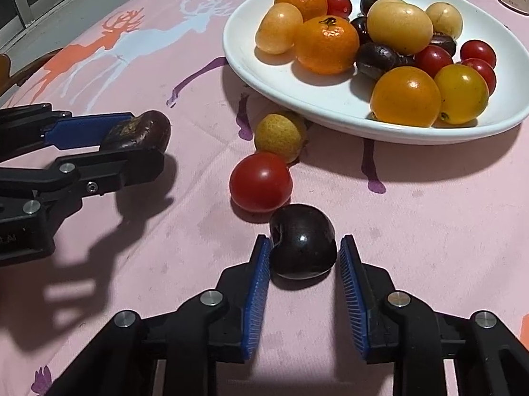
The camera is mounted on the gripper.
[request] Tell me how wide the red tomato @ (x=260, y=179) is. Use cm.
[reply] About 3.0 centimetres.
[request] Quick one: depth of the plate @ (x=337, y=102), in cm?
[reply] About 18.5 centimetres.
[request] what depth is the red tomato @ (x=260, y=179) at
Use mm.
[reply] About 131 millimetres.
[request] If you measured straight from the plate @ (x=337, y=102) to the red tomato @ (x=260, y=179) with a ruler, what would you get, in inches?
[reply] About 3.2 inches.
